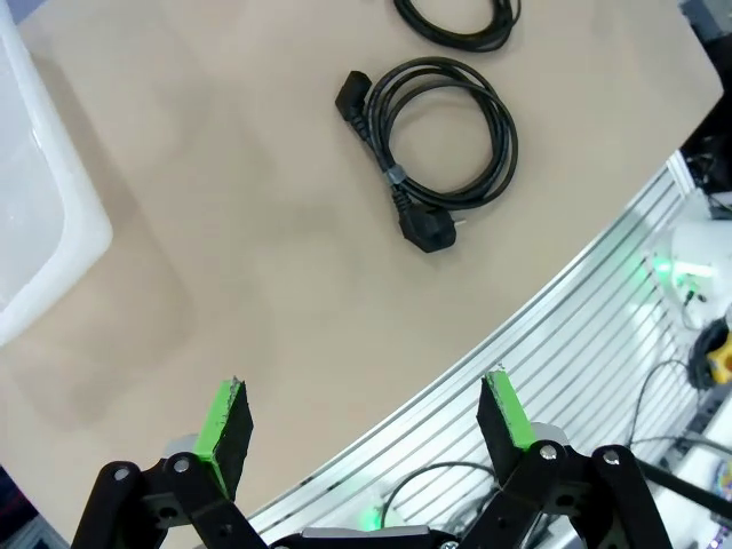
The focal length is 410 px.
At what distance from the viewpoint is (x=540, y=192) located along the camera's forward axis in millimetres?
401

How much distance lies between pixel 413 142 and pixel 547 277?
196 millimetres

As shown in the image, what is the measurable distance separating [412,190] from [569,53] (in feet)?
0.963

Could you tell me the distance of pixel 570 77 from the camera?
0.408 meters

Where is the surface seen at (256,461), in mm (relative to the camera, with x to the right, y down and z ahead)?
(-101, 169, 355)

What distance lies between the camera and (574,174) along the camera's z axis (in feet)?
1.346

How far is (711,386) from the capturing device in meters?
0.653

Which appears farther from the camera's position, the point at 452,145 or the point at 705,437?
the point at 705,437

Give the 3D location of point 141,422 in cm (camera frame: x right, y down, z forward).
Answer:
(-20.9, 13.2, 33.3)

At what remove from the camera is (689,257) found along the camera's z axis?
57.5 cm

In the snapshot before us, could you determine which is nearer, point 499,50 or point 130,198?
point 130,198

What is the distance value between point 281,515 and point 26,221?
19.37 inches

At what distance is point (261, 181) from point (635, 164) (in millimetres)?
444

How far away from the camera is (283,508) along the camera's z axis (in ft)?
1.697

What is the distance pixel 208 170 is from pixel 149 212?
0.065 metres

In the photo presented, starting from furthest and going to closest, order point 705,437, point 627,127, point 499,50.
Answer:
point 705,437
point 627,127
point 499,50

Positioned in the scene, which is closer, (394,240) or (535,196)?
(394,240)

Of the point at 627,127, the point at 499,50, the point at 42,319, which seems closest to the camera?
the point at 42,319

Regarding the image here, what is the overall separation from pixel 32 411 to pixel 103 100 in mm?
318

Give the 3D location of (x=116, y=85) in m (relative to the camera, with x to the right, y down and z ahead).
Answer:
(-0.240, -0.190, 0.317)

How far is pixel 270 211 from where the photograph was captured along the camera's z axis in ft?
1.152

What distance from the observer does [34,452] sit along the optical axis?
30.7 centimetres

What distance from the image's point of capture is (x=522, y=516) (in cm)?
7.5
